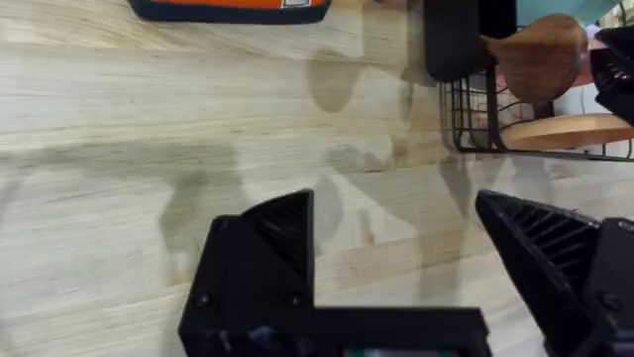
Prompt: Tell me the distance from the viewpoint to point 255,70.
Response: Approx. 40.1 centimetres

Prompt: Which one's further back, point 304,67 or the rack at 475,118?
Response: The rack at 475,118

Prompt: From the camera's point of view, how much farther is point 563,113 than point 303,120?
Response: Approx. 15.0 centimetres

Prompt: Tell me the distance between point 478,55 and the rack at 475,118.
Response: Approx. 16.7 centimetres

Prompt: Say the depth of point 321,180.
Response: Approx. 42.6 centimetres

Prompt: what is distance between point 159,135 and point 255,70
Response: Approx. 12.5 centimetres

